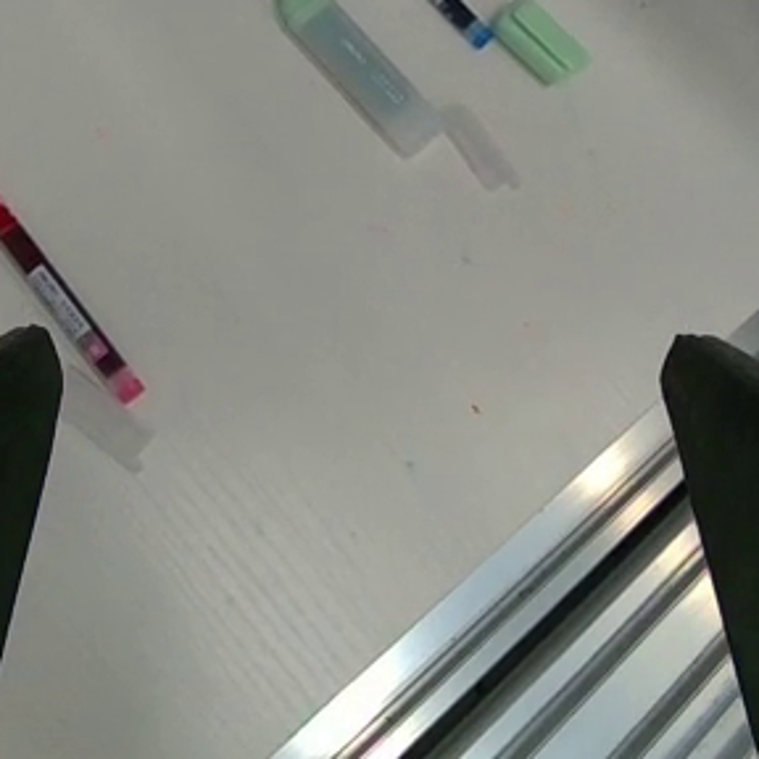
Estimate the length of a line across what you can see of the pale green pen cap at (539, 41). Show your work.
Physical span ~ 4.3 cm
Opposite edges: (506, 8), (573, 75)
Apparent span = sqrt((573 - 506)**2 + (75 - 8)**2) = 95 px
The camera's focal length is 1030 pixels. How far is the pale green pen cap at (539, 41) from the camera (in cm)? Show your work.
Depth = focal length * physical span / apparent span = 1030 * 4.3 / 95 = 46.6 cm
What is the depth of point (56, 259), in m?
0.377
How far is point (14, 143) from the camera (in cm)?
38.7
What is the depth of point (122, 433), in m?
0.364
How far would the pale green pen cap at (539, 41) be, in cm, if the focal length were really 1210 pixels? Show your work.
Depth = focal length * physical span / apparent span = 1210 * 4.3 / 95 = 54.8 cm
